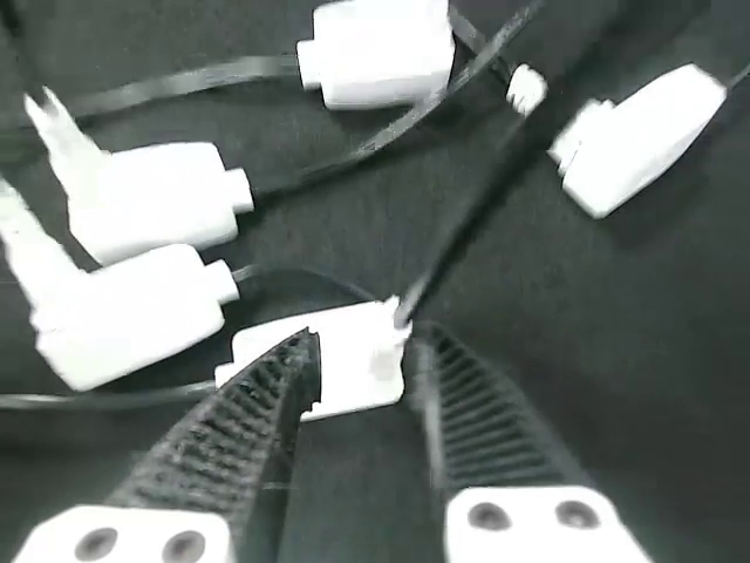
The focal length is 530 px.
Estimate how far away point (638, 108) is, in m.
0.174
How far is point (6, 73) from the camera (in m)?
0.197
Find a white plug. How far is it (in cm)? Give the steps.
Location: (376, 53)
Opposite edges: (298, 54), (454, 54)
Apparent size = 454 - 298 = 156 px
Real size: about 5.6 cm
Distance = focal length * real size / apparent size = 530 * 5.6 / 156 = 19.0 cm
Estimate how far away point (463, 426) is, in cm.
9.8
